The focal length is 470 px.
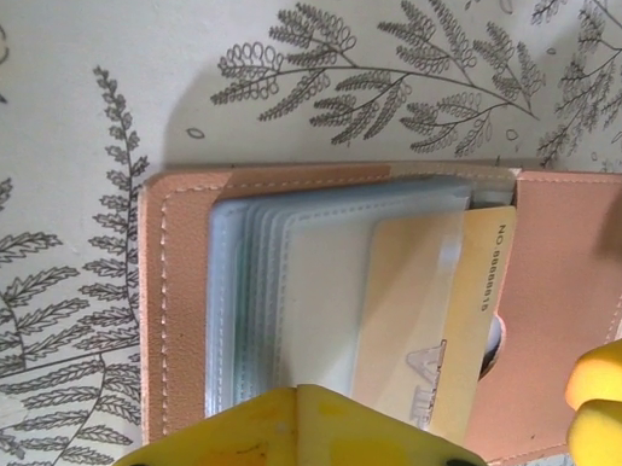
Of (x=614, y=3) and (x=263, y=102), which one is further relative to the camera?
(x=614, y=3)

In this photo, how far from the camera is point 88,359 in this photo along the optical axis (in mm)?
81

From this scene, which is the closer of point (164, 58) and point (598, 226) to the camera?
point (164, 58)

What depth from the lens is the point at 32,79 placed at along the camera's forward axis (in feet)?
0.212

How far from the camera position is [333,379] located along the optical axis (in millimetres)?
102

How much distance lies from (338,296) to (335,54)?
0.049 m

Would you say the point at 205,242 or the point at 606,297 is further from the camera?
the point at 606,297

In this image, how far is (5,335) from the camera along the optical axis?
0.072m

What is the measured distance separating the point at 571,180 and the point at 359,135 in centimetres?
7.6

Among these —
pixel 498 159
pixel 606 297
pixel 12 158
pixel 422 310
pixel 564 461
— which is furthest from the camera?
pixel 564 461

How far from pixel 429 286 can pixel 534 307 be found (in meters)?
0.056

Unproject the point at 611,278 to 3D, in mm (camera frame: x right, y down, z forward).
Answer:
(105, 16, 168)

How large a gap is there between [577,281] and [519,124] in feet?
0.185

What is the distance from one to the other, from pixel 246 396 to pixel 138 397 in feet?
0.070

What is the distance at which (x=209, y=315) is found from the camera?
88mm

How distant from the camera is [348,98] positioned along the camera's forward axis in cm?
10.1

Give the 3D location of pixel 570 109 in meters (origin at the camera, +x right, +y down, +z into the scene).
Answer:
(0.087, -0.041, 0.161)

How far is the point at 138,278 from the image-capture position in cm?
8.3

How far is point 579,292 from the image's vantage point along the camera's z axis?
160mm

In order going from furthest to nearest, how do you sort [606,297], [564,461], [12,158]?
[564,461], [606,297], [12,158]

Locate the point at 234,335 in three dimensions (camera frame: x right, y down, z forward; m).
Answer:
(-0.015, 0.020, 0.090)

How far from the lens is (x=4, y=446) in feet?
0.250

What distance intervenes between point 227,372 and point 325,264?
2.8 cm
